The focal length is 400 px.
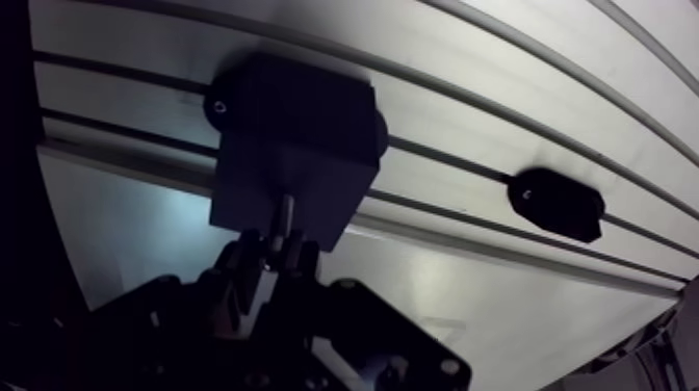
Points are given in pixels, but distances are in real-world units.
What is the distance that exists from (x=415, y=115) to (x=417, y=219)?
101 millimetres

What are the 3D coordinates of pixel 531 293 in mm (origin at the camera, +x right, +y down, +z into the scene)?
(200, 94, 389)

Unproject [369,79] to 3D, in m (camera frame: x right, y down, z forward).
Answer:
(0.015, -0.076, 0.229)

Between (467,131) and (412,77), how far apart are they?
0.055m

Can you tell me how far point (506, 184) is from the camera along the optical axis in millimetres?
291

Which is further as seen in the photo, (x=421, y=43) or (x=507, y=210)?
(x=507, y=210)

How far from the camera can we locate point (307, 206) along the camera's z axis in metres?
0.203

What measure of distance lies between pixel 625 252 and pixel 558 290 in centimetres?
9.2

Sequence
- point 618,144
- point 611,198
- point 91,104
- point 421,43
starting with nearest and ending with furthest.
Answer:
point 421,43 < point 91,104 < point 618,144 < point 611,198

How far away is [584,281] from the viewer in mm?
376

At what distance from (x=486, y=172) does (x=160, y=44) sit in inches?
9.56

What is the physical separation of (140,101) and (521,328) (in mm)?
473

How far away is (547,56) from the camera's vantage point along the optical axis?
216 millimetres

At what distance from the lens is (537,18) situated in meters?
0.194

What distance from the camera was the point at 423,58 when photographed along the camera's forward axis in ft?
0.716

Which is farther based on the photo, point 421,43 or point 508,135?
point 508,135

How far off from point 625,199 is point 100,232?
1.583 ft

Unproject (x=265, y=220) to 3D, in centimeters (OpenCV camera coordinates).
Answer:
(-4.3, 0.8, 21.1)

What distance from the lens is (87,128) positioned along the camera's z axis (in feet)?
0.817

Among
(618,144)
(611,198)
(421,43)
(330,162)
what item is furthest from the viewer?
(611,198)

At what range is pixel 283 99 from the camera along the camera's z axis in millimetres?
195

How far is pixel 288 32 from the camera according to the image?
211mm

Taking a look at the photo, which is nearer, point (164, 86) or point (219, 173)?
point (219, 173)
